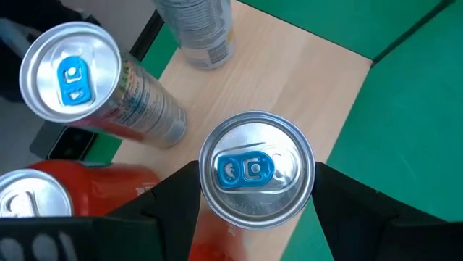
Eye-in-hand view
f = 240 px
With the gripper at the image centre, which of its sides is less likely to bump the red can @ (43,191), right or left?
Options: right | left
right
Sliding a ruler held flat across the picture from its bottom edge upward, which of the silvery can @ (199,29) or the red can @ (43,191) does the ruler reach first?
Options: the red can | the silvery can
the red can
Is it true or false that the red can @ (43,191) lies on the side of the silvery can @ (199,29) opposite the right?
Options: false | true
true
If a lamp at the camera lit two equally pale objects, which would get less light, the silvery can @ (199,29) or the red can @ (43,191)?
Options: the silvery can | the red can
the silvery can
